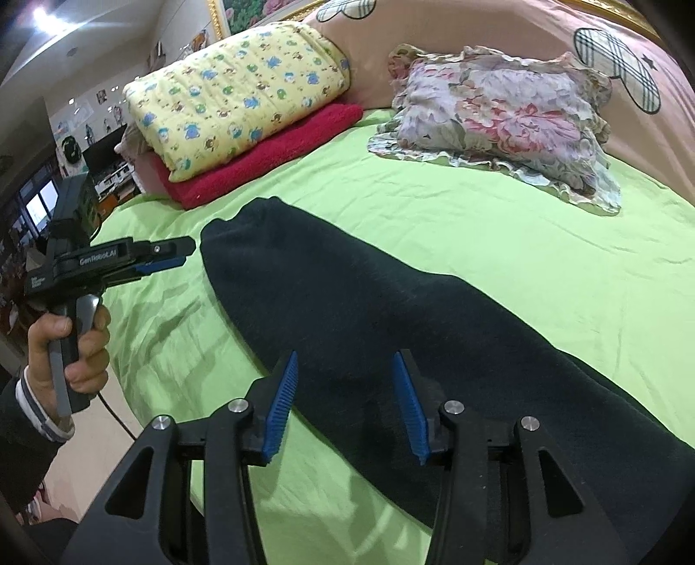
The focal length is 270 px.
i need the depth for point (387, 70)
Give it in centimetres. Estimated at 47 centimetres.
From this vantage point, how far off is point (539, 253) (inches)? That's 9 inches.
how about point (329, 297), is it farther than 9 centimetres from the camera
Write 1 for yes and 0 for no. 1
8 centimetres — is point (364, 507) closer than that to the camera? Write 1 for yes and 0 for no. 0
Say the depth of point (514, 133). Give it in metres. 0.30 metres from the camera.
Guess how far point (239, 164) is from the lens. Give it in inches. About 18 inches.
